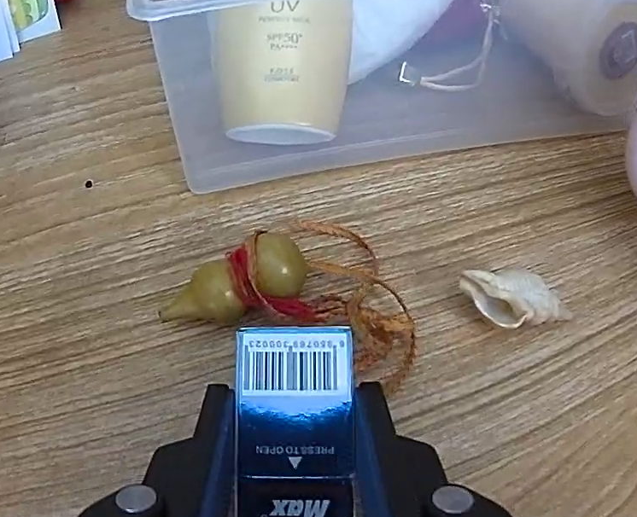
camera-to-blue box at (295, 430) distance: 112 mm.
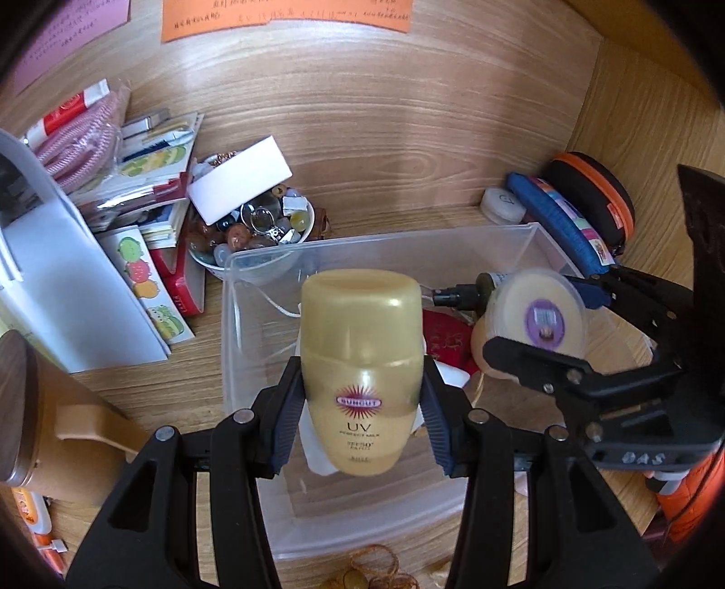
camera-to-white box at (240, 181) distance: 165 mm.
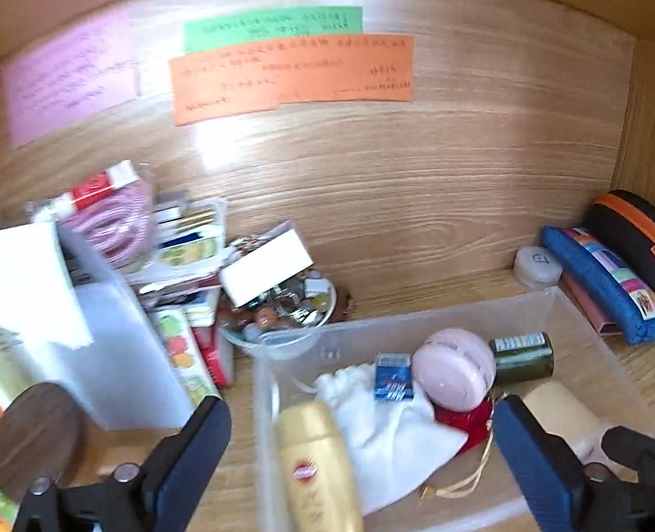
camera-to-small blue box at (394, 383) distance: 221 mm.
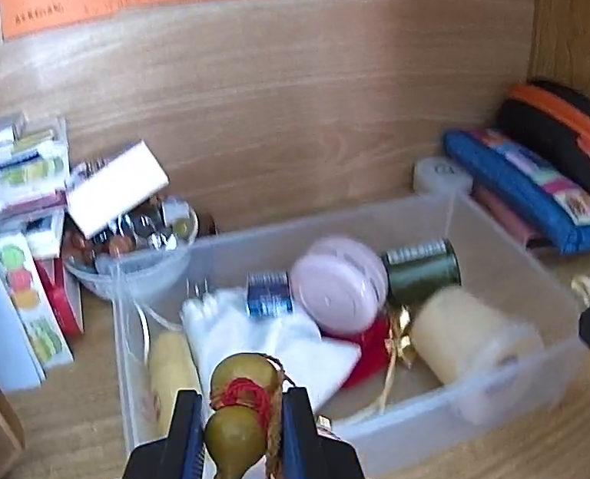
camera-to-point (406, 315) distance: 304 mm.
